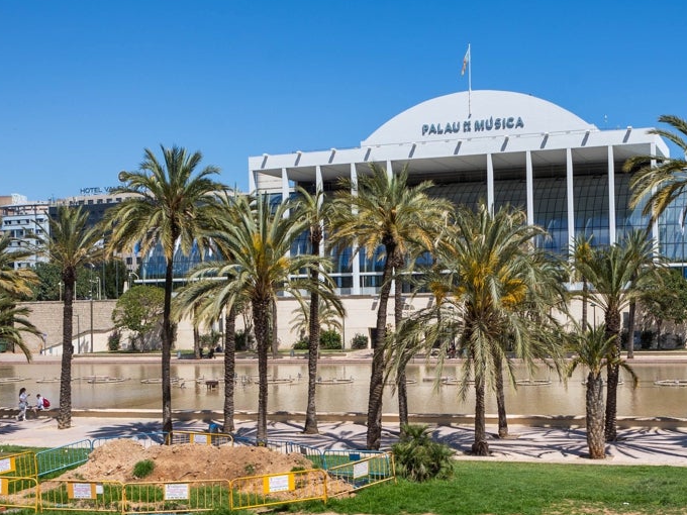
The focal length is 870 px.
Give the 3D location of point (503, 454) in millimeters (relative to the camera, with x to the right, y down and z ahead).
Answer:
(4903, 6052, 26485)

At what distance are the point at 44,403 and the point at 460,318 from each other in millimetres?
21813

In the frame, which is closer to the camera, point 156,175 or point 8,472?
point 8,472

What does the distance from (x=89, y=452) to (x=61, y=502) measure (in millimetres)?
5079

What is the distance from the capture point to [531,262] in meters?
25.6

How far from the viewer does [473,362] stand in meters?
24.7

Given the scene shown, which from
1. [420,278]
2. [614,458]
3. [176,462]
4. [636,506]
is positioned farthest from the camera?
[420,278]

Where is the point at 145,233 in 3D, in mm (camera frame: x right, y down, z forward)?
(-6615, -781, 29399)

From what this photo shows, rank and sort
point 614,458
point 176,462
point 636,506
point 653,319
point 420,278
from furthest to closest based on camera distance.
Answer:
point 653,319 → point 420,278 → point 614,458 → point 176,462 → point 636,506

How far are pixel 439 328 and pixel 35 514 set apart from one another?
11.9 metres

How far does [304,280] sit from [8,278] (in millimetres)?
12718

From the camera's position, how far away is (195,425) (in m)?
34.4

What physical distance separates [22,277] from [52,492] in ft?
53.9

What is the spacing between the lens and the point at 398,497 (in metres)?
18.8

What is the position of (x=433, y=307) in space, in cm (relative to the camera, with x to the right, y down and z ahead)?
(265, 147, 2553)

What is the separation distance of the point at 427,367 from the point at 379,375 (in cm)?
3468

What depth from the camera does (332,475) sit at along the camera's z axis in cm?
2017

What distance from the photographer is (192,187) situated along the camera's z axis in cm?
2914

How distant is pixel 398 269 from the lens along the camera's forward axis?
1199 inches

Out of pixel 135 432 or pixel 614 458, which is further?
pixel 135 432

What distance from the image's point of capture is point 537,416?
34039 millimetres

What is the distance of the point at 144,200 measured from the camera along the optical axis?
29669 mm

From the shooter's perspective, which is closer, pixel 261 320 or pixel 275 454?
pixel 275 454
